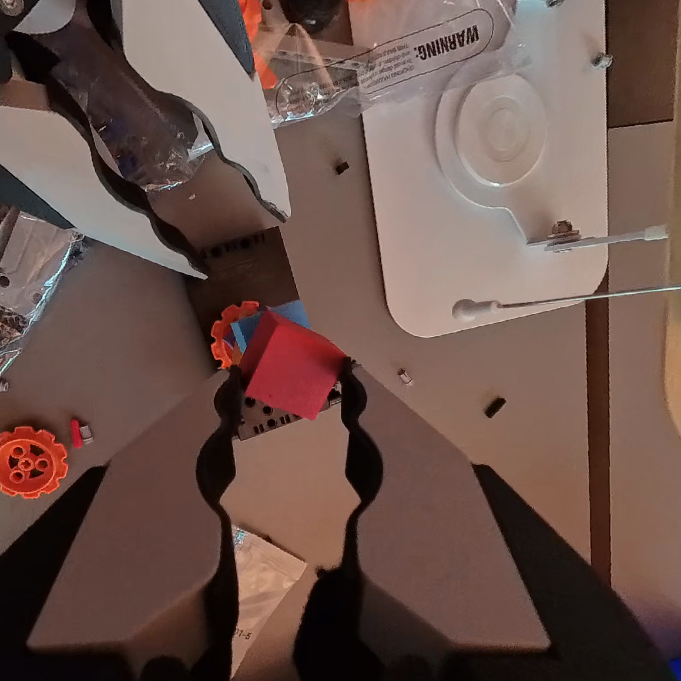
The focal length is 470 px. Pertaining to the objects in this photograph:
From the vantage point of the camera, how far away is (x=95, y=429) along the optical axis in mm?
251

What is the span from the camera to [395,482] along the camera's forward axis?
0.288 feet

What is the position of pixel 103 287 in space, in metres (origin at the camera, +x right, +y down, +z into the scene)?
(-0.131, -0.025, 0.252)

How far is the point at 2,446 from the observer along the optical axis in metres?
0.221

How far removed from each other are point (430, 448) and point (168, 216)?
0.721 feet

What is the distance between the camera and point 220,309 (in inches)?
9.88

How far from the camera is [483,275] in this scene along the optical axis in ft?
1.088

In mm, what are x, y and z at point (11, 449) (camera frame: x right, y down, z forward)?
(-176, 60, 226)

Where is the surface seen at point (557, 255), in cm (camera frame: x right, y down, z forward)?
(14.1, -4.9, 35.1)

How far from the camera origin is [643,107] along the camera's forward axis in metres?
0.372

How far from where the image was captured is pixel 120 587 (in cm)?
6.1

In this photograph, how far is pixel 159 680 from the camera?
49mm

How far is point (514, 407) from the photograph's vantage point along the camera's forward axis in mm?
351
